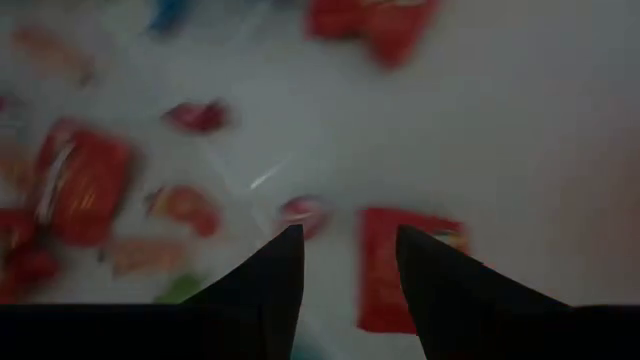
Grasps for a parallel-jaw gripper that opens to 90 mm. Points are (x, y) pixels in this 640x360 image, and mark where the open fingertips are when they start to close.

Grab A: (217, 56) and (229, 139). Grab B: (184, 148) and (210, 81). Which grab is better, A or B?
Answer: B

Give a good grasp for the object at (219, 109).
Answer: [[199, 87], [202, 148]]

